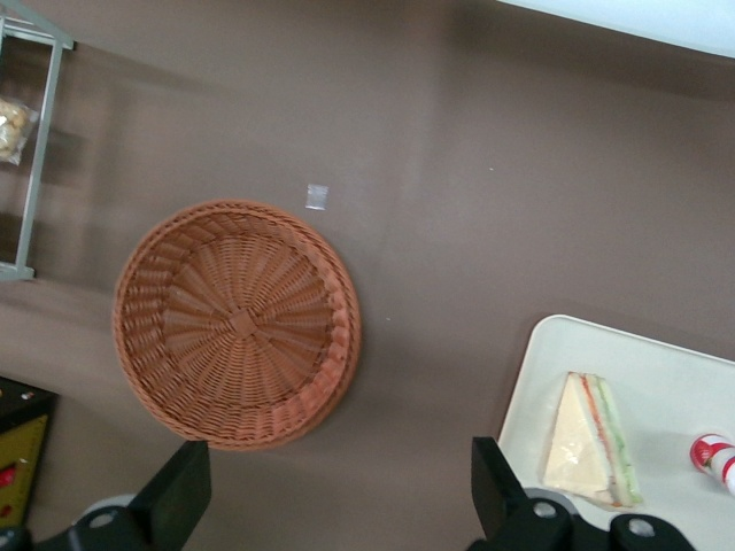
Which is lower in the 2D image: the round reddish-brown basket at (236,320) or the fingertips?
the fingertips
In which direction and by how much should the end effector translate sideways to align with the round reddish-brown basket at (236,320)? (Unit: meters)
0.155 meters left
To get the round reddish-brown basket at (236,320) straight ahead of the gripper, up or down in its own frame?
down
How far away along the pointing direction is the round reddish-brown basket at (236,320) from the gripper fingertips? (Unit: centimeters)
39.2 centimeters
